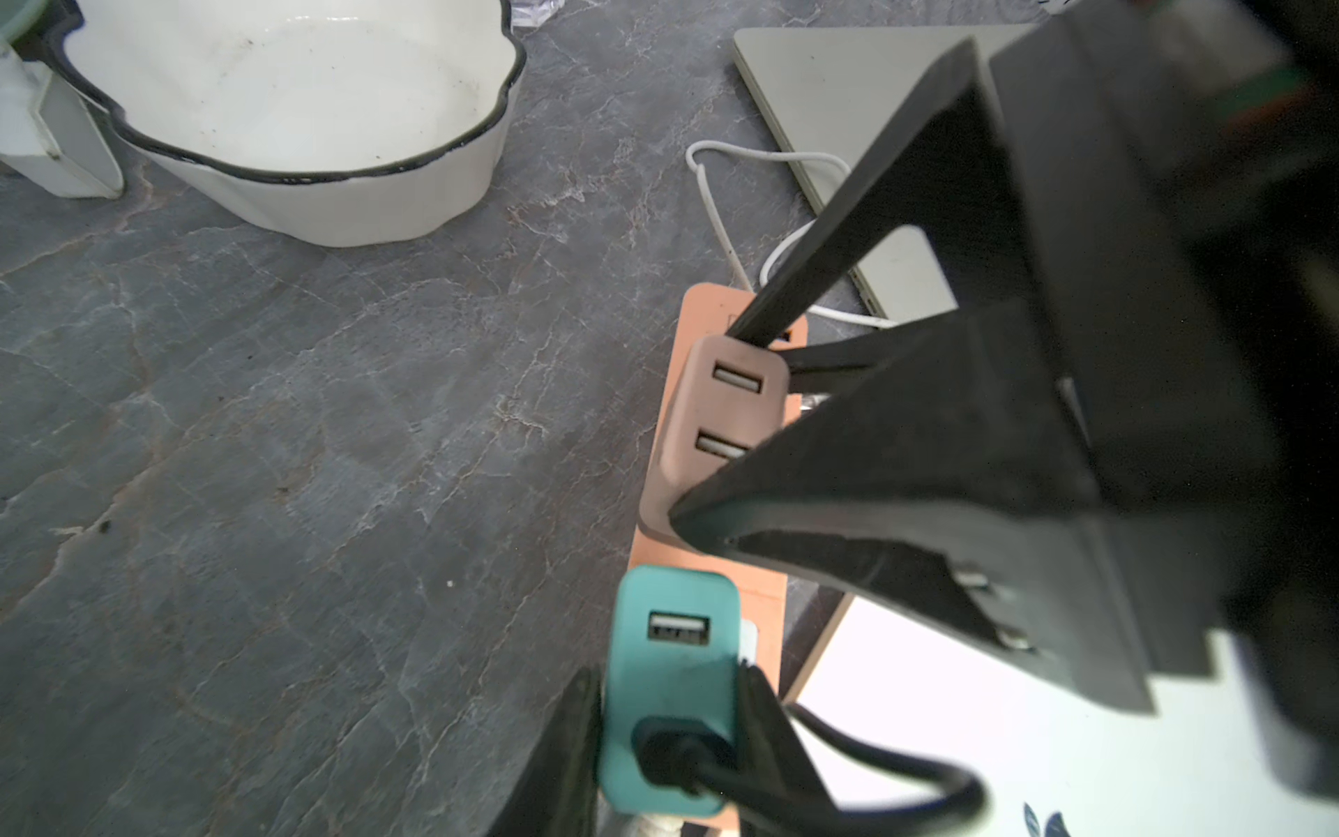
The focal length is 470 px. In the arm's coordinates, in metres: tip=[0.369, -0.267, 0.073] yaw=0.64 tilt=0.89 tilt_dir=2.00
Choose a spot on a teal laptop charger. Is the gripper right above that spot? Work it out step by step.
Teal laptop charger: pixel (674, 674)
Where the gripper would land: (664, 688)
Offset right in the image ≈ 0.000 m
Offset up in the image ≈ 0.004 m
Image right, in the arm's axes = (cos(yaw), sin(yaw)) = (cos(0.64), sin(0.64)) = (0.802, 0.597)
Image up, in the arm's axes = (-sin(yaw), cos(yaw)) = (-0.597, 0.802)
Move = offset right * image right + offset up * image up = 0.000 * (0.802, 0.597) + 0.004 * (-0.597, 0.802) = (-0.002, 0.003) m
Goal = tip + move = (0.369, -0.267) + (-0.002, 0.003) = (0.367, -0.264) m
Distance to move = sqrt((-0.002)^2 + 0.003^2) = 0.004 m
Lined up (within 0.02 m)? 0.004 < 0.02, so yes
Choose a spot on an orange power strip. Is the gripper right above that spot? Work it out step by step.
Orange power strip: pixel (757, 590)
Where the gripper would land: (664, 688)
Offset right in the image ≈ 0.038 m
Offset up in the image ≈ 0.021 m
Image right, in the arm's axes = (cos(yaw), sin(yaw)) = (cos(0.64), sin(0.64)) = (0.802, 0.597)
Image up, in the arm's axes = (-sin(yaw), cos(yaw)) = (-0.597, 0.802)
Move = offset right * image right + offset up * image up = 0.038 * (0.802, 0.597) + 0.021 * (-0.597, 0.802) = (0.018, 0.040) m
Goal = tip + move = (0.369, -0.267) + (0.018, 0.040) = (0.387, -0.227) m
Distance to move = sqrt(0.018^2 + 0.040^2) = 0.044 m
Lined up (within 0.02 m)? 0.044 >= 0.02, so no
